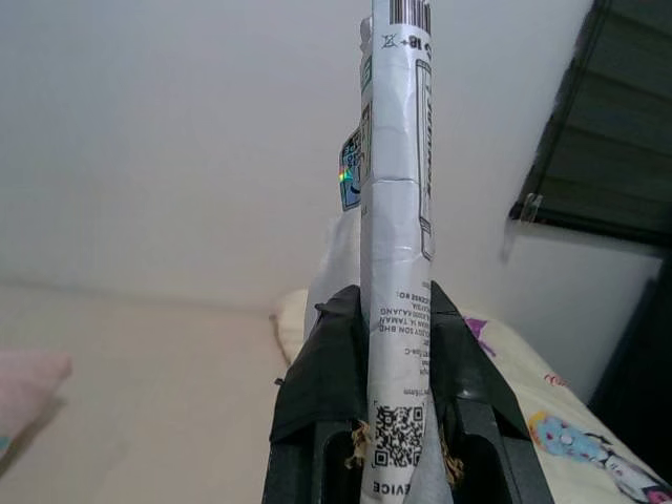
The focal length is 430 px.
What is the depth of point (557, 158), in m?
1.020
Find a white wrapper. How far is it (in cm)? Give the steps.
Location: (395, 126)
Opposite edges: (361, 252), (432, 252)
Apparent size = 432 - 361 = 71 px
Real size ≈ 1.3 cm
Depth = focal length * real size / apparent size = 430 * 1.3 / 71 = 7.9 cm
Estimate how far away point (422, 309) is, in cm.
7.6
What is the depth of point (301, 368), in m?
0.074
